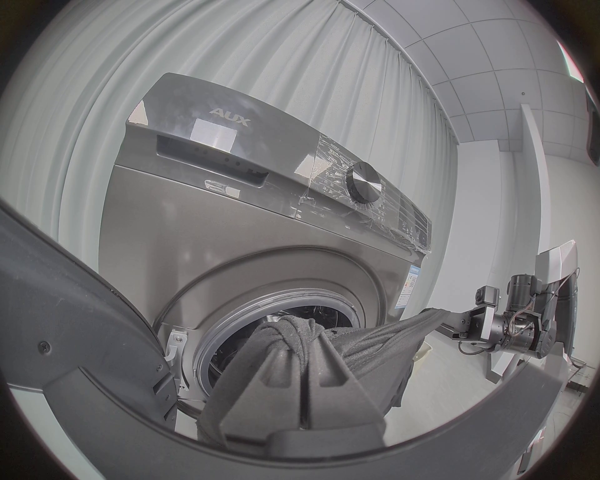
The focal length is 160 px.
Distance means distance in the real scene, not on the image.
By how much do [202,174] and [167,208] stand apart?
0.048 meters

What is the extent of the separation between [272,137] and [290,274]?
0.549 feet

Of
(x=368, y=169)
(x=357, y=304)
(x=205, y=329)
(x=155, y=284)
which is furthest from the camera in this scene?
(x=357, y=304)

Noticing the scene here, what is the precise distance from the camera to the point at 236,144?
13.9cm

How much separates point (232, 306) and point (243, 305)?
0.55 inches

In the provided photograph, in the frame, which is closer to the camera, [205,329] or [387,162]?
[205,329]

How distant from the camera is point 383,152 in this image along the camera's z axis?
0.956m

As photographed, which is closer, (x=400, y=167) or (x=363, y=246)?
(x=363, y=246)

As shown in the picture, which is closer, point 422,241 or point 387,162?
point 422,241

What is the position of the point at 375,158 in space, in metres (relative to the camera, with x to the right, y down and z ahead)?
(0.497, -0.529, 0.934)

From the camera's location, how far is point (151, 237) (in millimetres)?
128

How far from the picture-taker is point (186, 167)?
13.1 centimetres

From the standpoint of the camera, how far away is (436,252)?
1.616 meters

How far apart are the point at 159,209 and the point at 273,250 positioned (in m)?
0.132

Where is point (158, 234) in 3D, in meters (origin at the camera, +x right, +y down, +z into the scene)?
(-0.142, -0.005, 0.131)

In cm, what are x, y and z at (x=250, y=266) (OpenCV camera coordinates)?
(-5.9, 3.2, 18.6)

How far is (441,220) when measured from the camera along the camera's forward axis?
1.542 metres

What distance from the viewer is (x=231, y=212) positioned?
0.157 meters

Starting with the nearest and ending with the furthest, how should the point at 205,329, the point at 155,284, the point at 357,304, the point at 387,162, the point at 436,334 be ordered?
the point at 155,284 → the point at 205,329 → the point at 357,304 → the point at 387,162 → the point at 436,334

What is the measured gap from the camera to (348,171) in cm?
20.2

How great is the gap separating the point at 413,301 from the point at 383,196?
6.425 ft

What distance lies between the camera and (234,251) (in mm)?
167

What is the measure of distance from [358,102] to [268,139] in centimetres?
111.2
